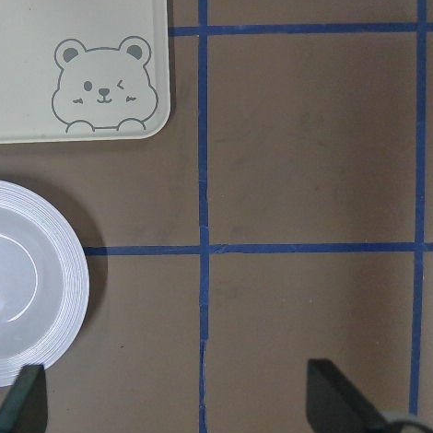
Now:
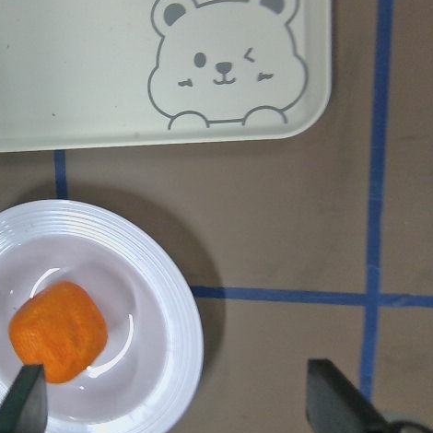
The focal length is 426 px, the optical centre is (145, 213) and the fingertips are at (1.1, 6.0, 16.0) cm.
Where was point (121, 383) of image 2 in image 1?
[27, 325]
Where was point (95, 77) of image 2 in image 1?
[13, 94]
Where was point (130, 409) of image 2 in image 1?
[34, 343]
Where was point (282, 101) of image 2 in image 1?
[142, 115]
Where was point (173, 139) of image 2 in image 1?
[70, 138]
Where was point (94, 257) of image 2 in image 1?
[8, 225]
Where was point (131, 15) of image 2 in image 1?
[40, 53]
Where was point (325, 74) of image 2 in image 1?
[168, 98]
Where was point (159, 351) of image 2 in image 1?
[57, 294]
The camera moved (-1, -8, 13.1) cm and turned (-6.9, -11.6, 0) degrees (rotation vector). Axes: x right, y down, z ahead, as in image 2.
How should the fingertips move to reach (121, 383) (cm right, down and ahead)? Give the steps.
In image 1: (27, 325)
Lens distortion: small
Without the rotation = (27, 325) rotated by (6.9, 11.6, 0) degrees = (118, 269)
Parallax in y = 269 - 383 = -114 px
Pixels from centre = 269 - 213 = 56 px
Depth = (focal length * move down - pixels from centre * move ahead) / parallax = (426 * (-8) - 56 * 13.1) / (-114) = (-3408 - 733.6) / (-114) = -4141.6 / (-114) = 36.3 cm
Right of the camera = (x - centre x) * depth / focal length = (121 - 145) * 36.3 / 426 = -2.0 cm
Down from the camera = (y - centre y) * depth / focal length = (383 - 213) * 36.3 / 426 = 14.5 cm
From the fingertips = (right, down, depth) - fingertips = (-2.0, 14.5, 36.3) - (1.1, 6.0, 16.0) = (-3.1, 8.5, 20.3) cm
Would the fingertips close on that exact spot? no
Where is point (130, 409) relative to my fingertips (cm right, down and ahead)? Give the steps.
In image 1: (34, 343)
Lens distortion: small
Without the rotation = (34, 343) rotated by (6.9, 11.6, 0) degrees = (125, 285)
Parallax in y = 285 - 409 = -124 px
Pixels from centre = 285 - 213 = 72 px
Depth = (focal length * move down - pixels from centre * move ahead) / parallax = (426 * (-8) - 72 * 13.1) / (-124) = (-3408 - 943.2) / (-124) = -4351.2 / (-124) = 35.1 cm
Right of the camera = (x - centre x) * depth / focal length = (130 - 145) * 35.1 / 426 = -1.2 cm
Down from the camera = (y - centre y) * depth / focal length = (409 - 213) * 35.1 / 426 = 16.1 cm
From the fingertips = (right, down, depth) - fingertips = (-1.2, 16.1, 35.1) - (1.1, 6.0, 16.0) = (-2.3, 10.1, 19.1) cm
Would the fingertips close on that exact spot? no
